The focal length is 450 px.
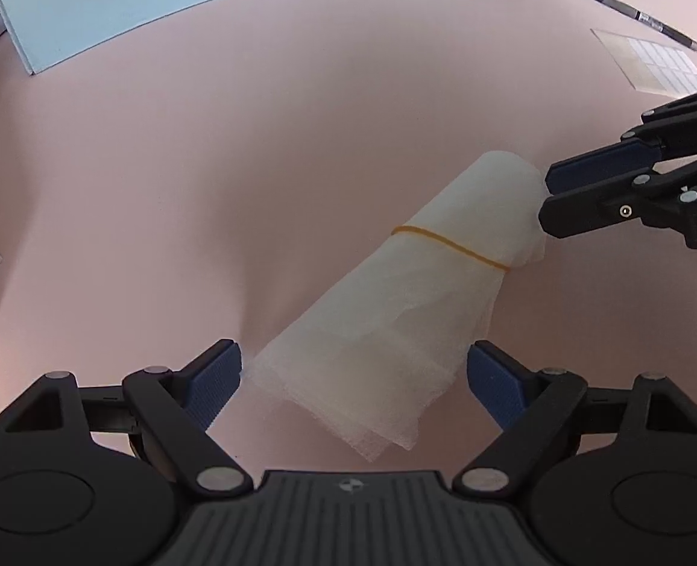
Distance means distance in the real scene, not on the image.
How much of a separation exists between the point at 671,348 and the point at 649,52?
0.957 ft

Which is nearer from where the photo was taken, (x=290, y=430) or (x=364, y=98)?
(x=290, y=430)

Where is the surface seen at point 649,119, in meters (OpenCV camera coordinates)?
(0.151, -0.078, 0.179)

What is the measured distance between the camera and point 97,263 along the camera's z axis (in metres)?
0.194

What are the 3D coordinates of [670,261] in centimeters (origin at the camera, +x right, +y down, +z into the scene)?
(17.5, -0.7, 20.0)

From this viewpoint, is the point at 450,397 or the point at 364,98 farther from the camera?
the point at 364,98

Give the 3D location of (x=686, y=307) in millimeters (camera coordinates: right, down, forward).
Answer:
(176, 17, 188)

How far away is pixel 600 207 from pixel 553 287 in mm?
47

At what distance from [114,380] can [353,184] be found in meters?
0.144

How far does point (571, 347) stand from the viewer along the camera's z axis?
0.590ft

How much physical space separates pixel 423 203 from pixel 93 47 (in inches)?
11.69

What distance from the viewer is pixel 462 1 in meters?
0.317

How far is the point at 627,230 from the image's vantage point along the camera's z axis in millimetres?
209

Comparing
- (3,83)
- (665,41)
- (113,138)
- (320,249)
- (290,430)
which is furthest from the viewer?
(665,41)

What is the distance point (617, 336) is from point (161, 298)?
0.207 meters

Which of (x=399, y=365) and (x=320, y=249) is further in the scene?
(x=320, y=249)

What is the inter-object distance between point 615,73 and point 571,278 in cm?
20.6

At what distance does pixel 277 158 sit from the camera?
22.6 centimetres

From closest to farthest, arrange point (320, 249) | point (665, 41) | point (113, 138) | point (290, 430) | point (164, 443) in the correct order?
point (164, 443), point (290, 430), point (320, 249), point (113, 138), point (665, 41)

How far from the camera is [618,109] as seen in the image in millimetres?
258

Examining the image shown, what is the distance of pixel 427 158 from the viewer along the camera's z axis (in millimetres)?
228

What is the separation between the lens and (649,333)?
0.182 metres

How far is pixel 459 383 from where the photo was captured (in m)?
0.173
